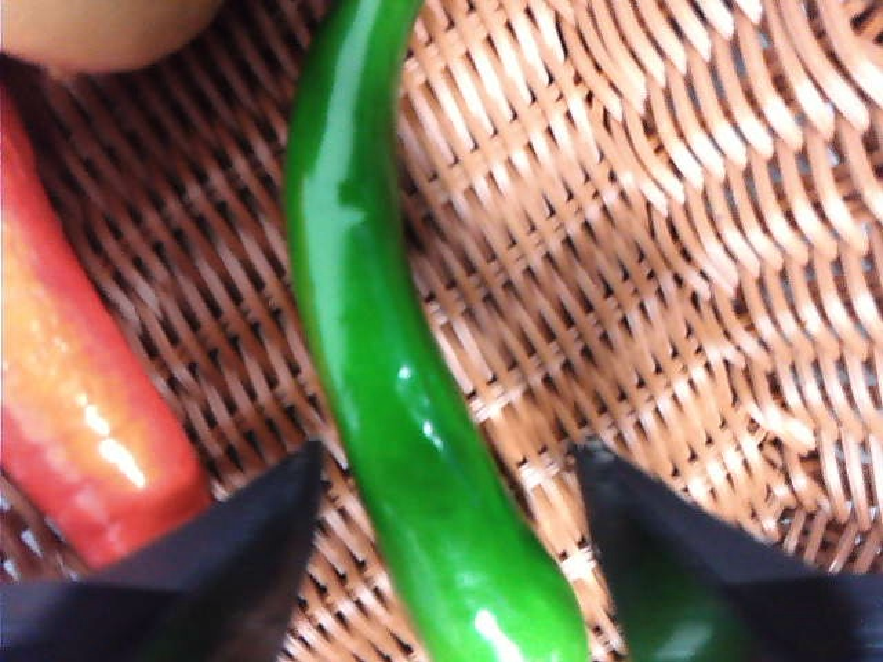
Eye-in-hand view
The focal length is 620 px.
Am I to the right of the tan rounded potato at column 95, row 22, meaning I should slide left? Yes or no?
Yes
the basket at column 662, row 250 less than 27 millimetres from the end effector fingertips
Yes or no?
No
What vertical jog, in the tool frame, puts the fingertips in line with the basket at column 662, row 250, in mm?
Up by 41 millimetres
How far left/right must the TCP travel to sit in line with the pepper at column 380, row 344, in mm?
Left by 12 millimetres
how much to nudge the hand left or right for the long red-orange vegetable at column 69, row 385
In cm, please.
Left by 6.3 centimetres
